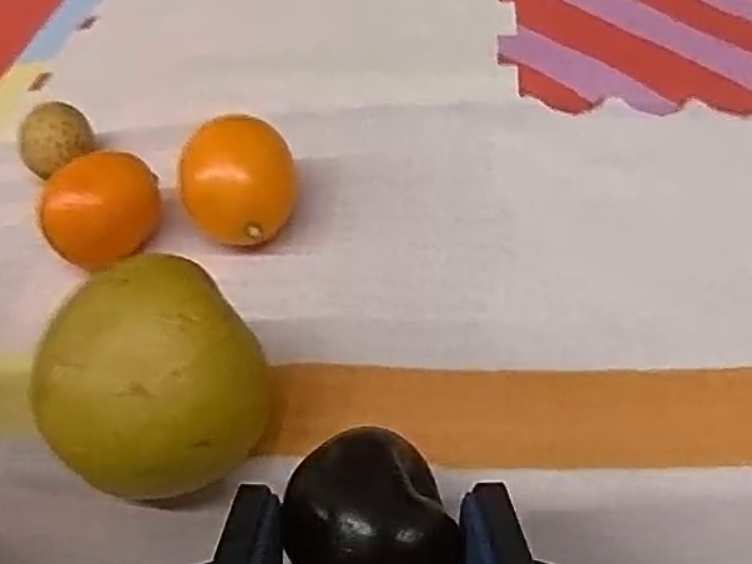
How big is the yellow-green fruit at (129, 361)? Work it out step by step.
Real size ≈ 4.5 cm
Opposite edges: (75, 291), (219, 478)
Size in the image = √((219 - 75)² + (478 - 291)²) = 236 px
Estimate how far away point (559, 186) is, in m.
0.21
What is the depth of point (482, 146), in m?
0.22
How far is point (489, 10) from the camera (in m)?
0.28
